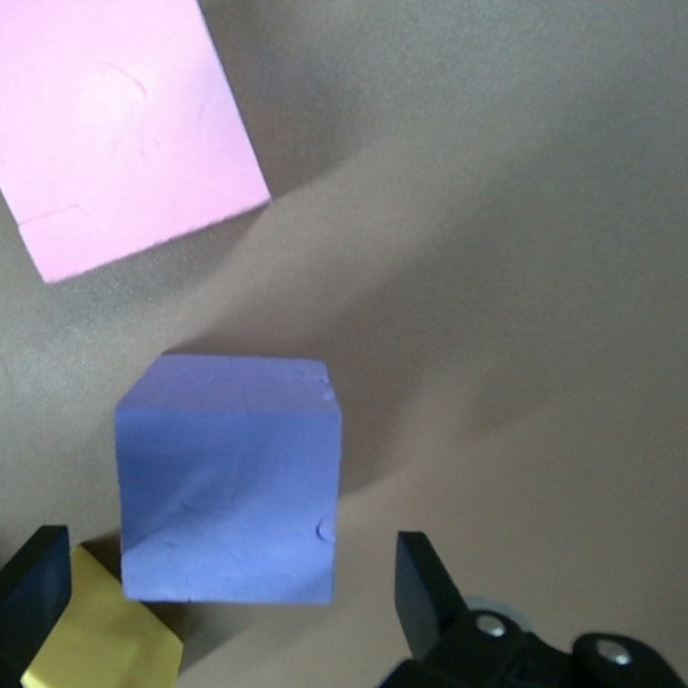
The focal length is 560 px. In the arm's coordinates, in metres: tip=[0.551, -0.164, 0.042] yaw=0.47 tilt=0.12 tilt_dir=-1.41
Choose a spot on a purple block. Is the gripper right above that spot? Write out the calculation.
Purple block: at (228, 480)
Where the gripper would land: (233, 560)
Offset right in the image: about 0.000 m
Offset up in the image: about 0.029 m
Image right, in the arm's axes = (cos(yaw), sin(yaw)) = (cos(0.47), sin(0.47)) = (0.892, 0.453)
Image up, in the arm's axes = (-sin(yaw), cos(yaw)) = (-0.453, 0.892)
Move = offset right * image right + offset up * image up = 0.000 * (0.892, 0.453) + 0.029 * (-0.453, 0.892) = (-0.013, 0.026) m
Goal = tip + move = (0.551, -0.164) + (-0.013, 0.026) = (0.538, -0.138) m
Length of the move = sqrt((-0.013)^2 + 0.026^2) = 0.029 m
Lined up (within 0.02 m)? 0.029 >= 0.02, so no
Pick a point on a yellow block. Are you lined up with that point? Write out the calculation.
Yellow block: at (99, 637)
Where the gripper would land: (233, 560)
Offset right in the image: about -0.052 m
Offset up in the image: about -0.045 m
Image right, in the arm's axes = (cos(yaw), sin(yaw)) = (cos(0.47), sin(0.47)) = (0.892, 0.453)
Image up, in the arm's axes = (-sin(yaw), cos(yaw)) = (-0.453, 0.892)
Move = offset right * image right + offset up * image up = -0.052 * (0.892, 0.453) + (-0.045) * (-0.453, 0.892) = (-0.026, -0.064) m
Goal = tip + move = (0.551, -0.164) + (-0.026, -0.064) = (0.525, -0.228) m
Length of the move = sqrt((-0.026)^2 + (-0.064)^2) = 0.069 m
Lined up (within 0.02 m)? 0.069 >= 0.02, so no
